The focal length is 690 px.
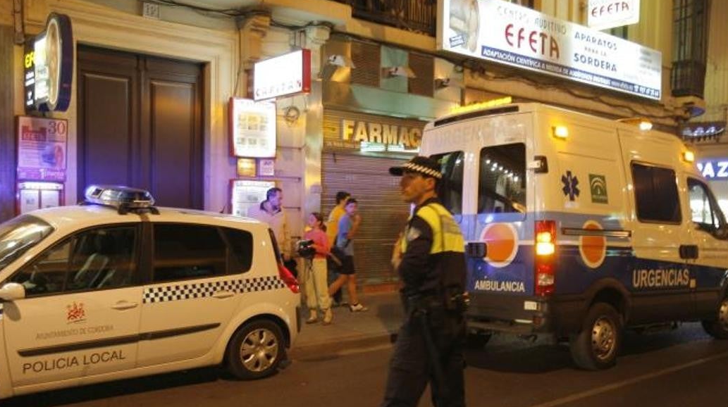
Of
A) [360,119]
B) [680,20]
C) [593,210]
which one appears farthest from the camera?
[680,20]

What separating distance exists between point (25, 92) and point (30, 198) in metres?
1.35

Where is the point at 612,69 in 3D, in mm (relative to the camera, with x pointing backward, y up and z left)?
(-16920, 3280, -6059)

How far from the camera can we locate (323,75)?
1178 cm

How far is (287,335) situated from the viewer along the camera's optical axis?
6.79 meters

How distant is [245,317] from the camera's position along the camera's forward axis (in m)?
6.39

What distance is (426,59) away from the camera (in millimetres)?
13387

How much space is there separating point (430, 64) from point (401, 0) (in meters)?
1.35

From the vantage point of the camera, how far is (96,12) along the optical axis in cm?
941

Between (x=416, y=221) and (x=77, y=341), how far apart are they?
309cm

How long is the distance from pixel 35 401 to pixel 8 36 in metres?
5.11

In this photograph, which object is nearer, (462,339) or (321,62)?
(462,339)

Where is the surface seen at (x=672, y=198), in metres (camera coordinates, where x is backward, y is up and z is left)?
(-8.10, 0.06, -3.61)

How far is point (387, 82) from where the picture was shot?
12.7 meters

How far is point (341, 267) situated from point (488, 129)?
3.84 meters

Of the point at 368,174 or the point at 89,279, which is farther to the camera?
the point at 368,174

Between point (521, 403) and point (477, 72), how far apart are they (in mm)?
9458

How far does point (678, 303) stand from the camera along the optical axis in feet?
26.5

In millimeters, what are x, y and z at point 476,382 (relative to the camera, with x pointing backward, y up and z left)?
(-6658, -1729, -1087)

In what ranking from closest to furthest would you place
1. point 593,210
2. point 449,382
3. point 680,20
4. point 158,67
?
1. point 449,382
2. point 593,210
3. point 158,67
4. point 680,20

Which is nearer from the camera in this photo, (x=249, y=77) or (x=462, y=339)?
(x=462, y=339)

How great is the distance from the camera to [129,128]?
10.2 metres

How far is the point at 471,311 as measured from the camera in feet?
23.7
